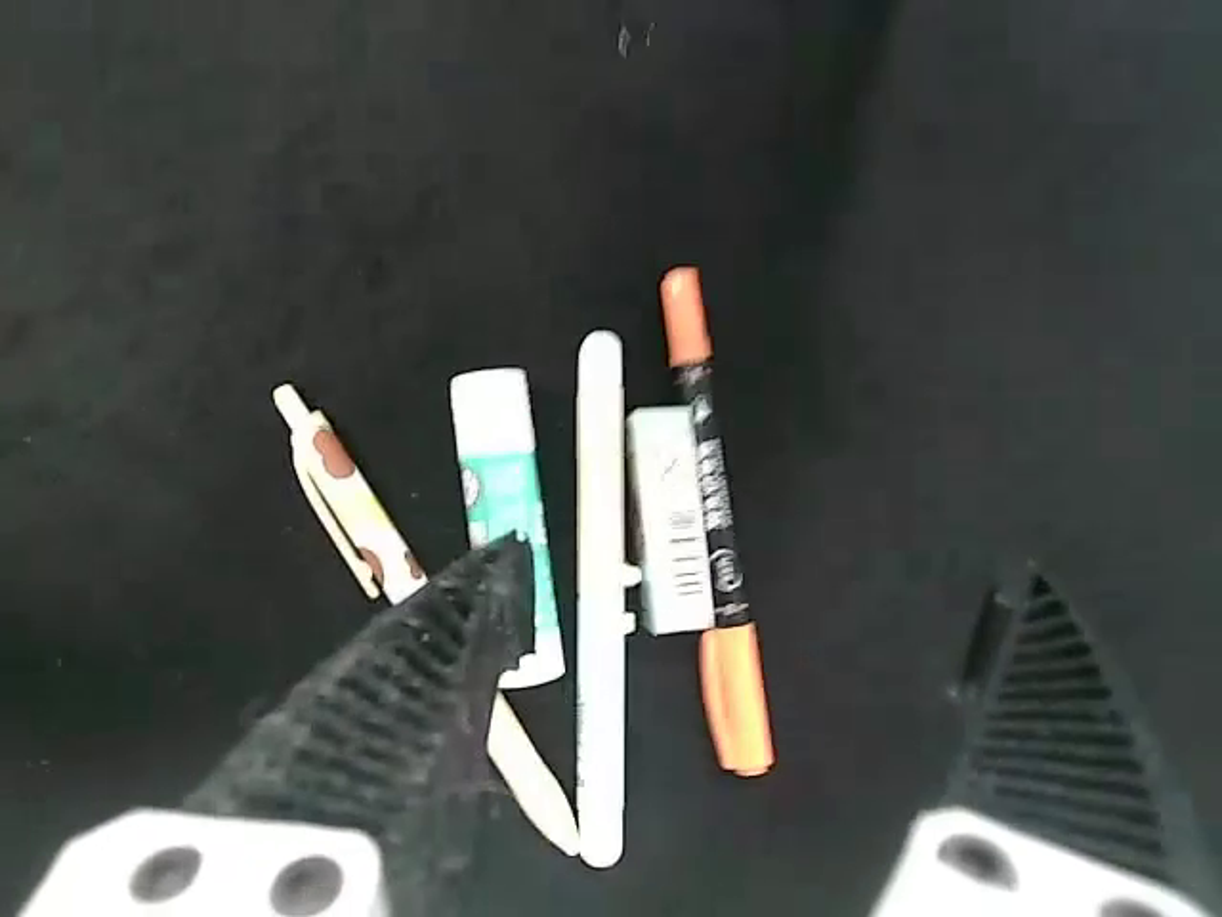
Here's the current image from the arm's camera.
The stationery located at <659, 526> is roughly 17 mm across.
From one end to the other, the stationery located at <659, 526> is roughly 61 mm.
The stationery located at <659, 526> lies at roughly 235 mm from the camera.
